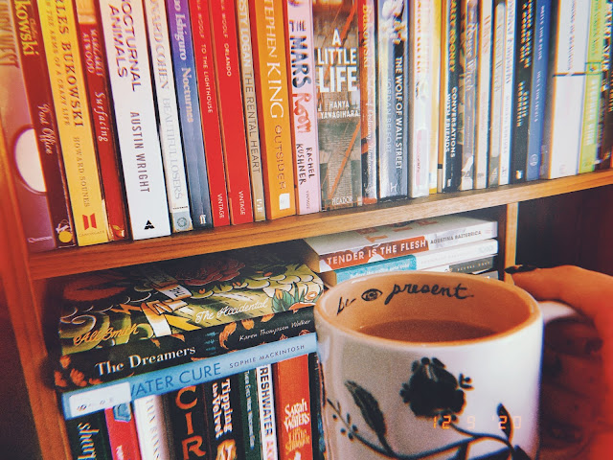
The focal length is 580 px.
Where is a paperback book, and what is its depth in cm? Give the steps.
Location: (392, 241)
Edges: (304, 255), (497, 224)
Span in the image = √((497 - 304)² + (255 - 224)²) = 195 px
Physical span ≈ 18.4 cm
Distance = focal length × physical span / span in the image = 580 × 18.4 / 195 = 54.7 cm
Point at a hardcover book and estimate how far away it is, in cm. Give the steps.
Location: (180, 297)
Edges: (61, 316), (316, 276)
Span in the image = √((316 - 61)² + (316 - 276)²) = 258 px
Physical span ≈ 20.8 cm
Distance = focal length × physical span / span in the image = 580 × 20.8 / 258 = 46.8 cm
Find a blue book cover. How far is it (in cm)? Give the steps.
Location: (183, 375)
Edges: (62, 407), (315, 340)
Span in the image = √((315 - 62)² + (407 - 340)²) = 262 px
Physical span ≈ 19.9 cm
Distance = focal length × physical span / span in the image = 580 × 19.9 / 262 = 44.1 cm
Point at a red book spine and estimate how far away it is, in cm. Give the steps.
Location: (102, 122)
Edges: (87, 14), (120, 239)
Span in the image = √((120 - 87)² + (239 - 14)²) = 227 px
Physical span ≈ 16.4 cm
Distance = focal length × physical span / span in the image = 580 × 16.4 / 227 = 41.9 cm
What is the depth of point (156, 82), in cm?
43.0
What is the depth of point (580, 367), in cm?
32.5
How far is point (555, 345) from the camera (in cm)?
33.1
